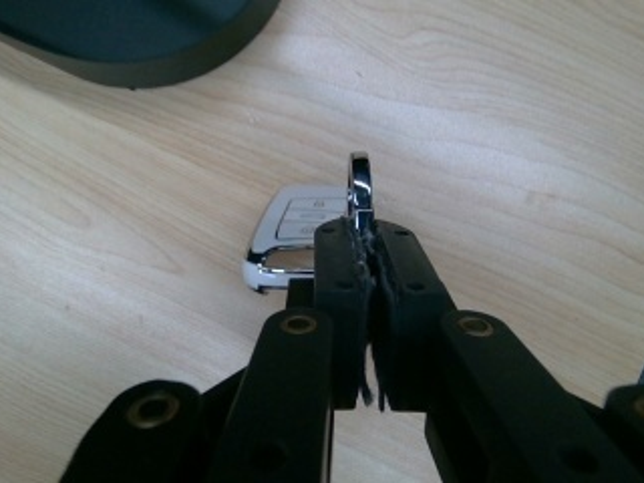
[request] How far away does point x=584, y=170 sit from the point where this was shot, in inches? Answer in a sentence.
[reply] Looking through the camera, point x=584, y=170 is about 8.6in away.
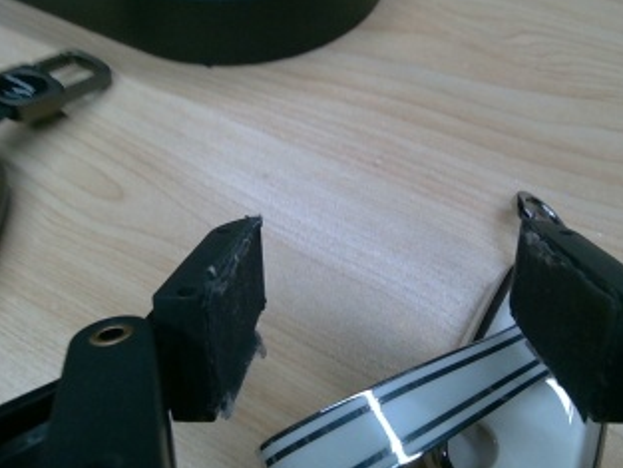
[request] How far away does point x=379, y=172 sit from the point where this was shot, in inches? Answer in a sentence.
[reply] Looking through the camera, point x=379, y=172 is about 6.2in away.
